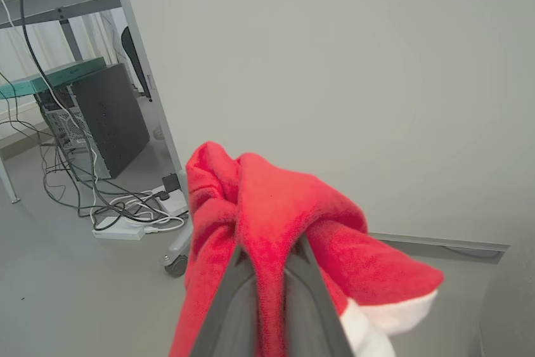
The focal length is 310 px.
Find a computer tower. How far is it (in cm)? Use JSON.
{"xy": [98, 98], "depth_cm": 145.7}
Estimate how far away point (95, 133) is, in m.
1.416
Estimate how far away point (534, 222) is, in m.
0.659
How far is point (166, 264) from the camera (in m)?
0.839
